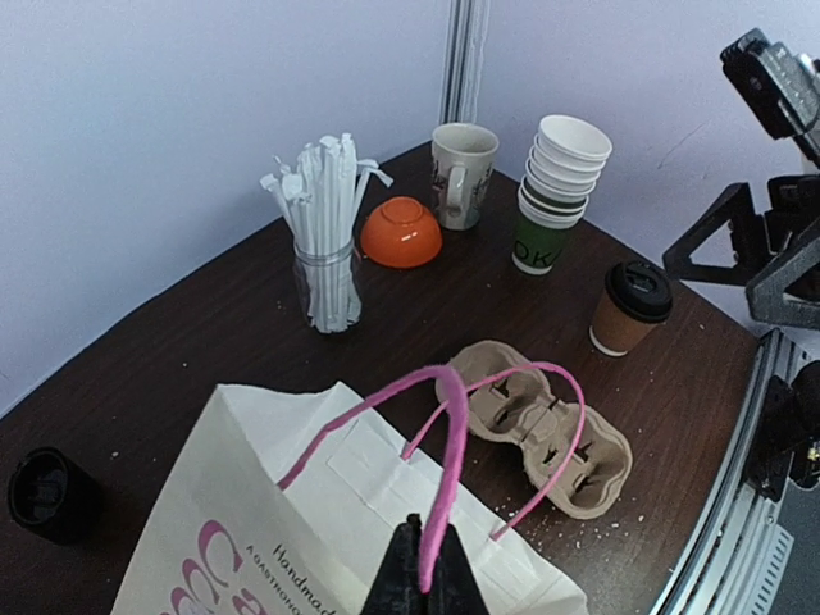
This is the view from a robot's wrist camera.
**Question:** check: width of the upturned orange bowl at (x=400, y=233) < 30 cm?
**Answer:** Yep

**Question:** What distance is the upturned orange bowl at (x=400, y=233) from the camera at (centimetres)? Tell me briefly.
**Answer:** 56.0 cm or so.

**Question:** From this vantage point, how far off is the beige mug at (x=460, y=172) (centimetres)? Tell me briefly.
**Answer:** Estimated at 52.0 cm.

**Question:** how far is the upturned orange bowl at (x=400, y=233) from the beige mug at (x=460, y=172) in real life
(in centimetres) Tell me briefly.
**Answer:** ~11.3 cm

